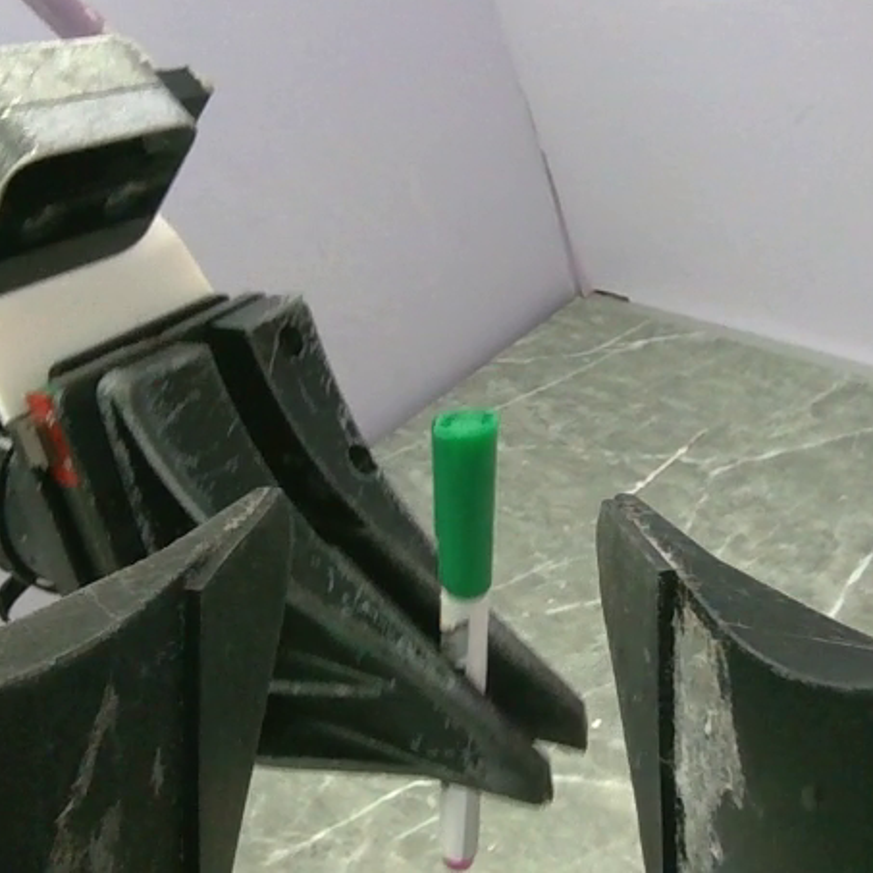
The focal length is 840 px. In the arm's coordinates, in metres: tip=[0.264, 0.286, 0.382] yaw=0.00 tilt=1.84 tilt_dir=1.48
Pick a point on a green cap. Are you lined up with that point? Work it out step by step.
Green cap: at (465, 428)
Spot straight below the gripper: (537, 721)
Offset right in the picture ≈ 0.007 m (measured in the arm's xy plane; from this camera angle, the point appears left of the landing spot)
Offset up in the picture ≈ 0.009 m
Picture right, in the arm's axes = (cos(yaw), sin(yaw)) = (cos(0.00), sin(0.00)) = (1.000, 0.000)
Picture up, in the arm's axes = (-sin(yaw), cos(yaw)) = (0.000, 1.000)
Move = offset right × picture right + offset up × picture up = 0.007 × (1.000, 0.000) + 0.009 × (0.000, 1.000) = (0.007, 0.009) m
Target = tip + move = (0.264, 0.286) + (0.007, 0.009) = (0.271, 0.295) m
Length of the move = √(0.007² + 0.009²) = 0.011 m
Lined up (within 0.02 m)? 0.011 < 0.02, so yes
